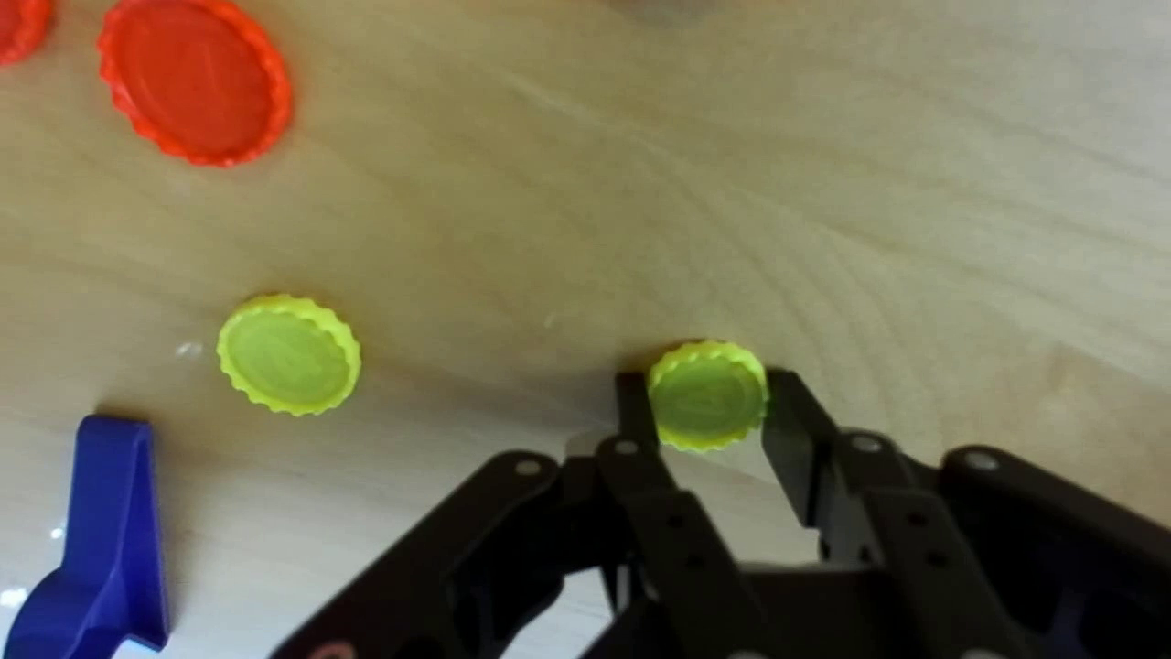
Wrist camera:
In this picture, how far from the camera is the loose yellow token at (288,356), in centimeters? around 15.9 centimeters
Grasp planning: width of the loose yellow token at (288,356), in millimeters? around 33 millimeters
